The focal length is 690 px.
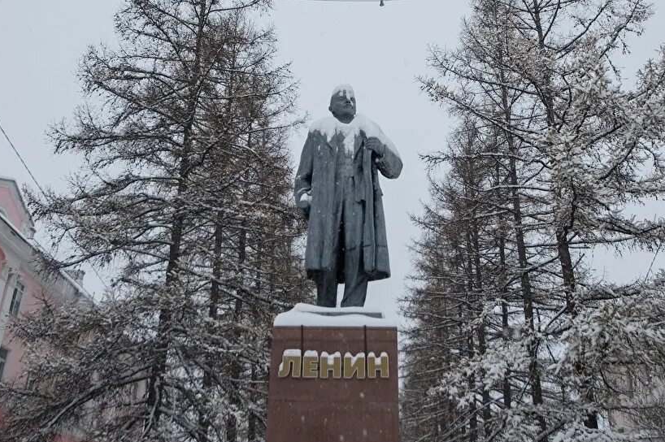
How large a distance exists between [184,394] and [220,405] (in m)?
0.86

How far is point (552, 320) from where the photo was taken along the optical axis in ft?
33.9

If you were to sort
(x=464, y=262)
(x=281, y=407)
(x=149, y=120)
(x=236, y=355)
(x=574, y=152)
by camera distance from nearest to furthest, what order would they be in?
(x=281, y=407)
(x=574, y=152)
(x=236, y=355)
(x=149, y=120)
(x=464, y=262)

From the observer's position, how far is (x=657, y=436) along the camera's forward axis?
1057cm

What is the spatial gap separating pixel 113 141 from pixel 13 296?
39.9ft

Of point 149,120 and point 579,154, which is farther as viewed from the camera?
point 149,120

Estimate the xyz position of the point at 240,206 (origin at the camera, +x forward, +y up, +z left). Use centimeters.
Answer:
(1218, 25, 161)

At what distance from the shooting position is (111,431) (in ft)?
35.9

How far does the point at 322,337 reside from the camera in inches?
207

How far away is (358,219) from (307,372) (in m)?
1.67

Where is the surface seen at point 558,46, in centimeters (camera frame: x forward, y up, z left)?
(1302, 333, -432)

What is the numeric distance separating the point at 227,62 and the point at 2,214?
38.9 feet

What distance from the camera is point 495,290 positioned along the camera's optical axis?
1269 cm

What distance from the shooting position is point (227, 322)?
37.1 ft

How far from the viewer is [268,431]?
482 centimetres

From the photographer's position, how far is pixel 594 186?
369 inches

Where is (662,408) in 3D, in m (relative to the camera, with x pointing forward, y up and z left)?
(10.81, -2.98, -5.26)

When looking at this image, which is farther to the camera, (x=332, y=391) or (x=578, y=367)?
(x=578, y=367)

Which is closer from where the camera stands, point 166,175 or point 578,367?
point 578,367

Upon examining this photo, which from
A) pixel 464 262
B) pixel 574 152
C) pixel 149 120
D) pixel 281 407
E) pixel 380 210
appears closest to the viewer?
pixel 281 407

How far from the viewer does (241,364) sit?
12.8m

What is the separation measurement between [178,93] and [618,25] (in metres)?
7.95

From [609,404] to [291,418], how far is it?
7.70 metres
